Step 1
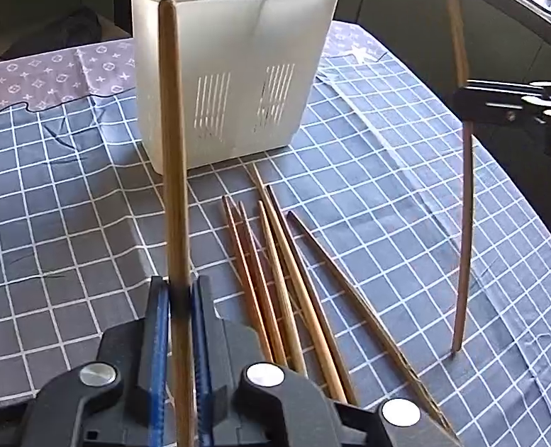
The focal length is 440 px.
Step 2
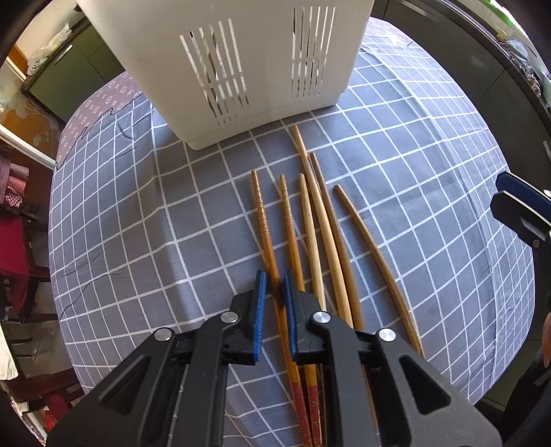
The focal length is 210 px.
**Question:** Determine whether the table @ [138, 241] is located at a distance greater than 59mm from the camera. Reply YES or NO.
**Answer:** YES

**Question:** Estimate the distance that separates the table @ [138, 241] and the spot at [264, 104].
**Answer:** Approximately 136mm.

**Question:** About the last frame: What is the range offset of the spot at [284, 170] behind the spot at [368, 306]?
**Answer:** 21mm, approximately.

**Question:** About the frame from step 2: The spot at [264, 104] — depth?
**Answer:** 126mm or so.

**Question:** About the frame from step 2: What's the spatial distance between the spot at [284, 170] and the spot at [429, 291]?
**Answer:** Best guess: 142mm.

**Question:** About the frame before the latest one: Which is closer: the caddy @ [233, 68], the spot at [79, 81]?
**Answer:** Going with the caddy @ [233, 68].

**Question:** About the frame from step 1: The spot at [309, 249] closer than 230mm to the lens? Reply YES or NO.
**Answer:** NO

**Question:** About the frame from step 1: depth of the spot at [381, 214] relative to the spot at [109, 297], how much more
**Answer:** Something like 98mm.

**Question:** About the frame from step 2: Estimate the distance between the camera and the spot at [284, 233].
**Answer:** 135mm.

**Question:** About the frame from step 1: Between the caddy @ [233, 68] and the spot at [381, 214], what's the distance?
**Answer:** Roughly 177mm.

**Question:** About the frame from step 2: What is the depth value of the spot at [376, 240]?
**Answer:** The camera is 131mm from the spot at [376, 240].

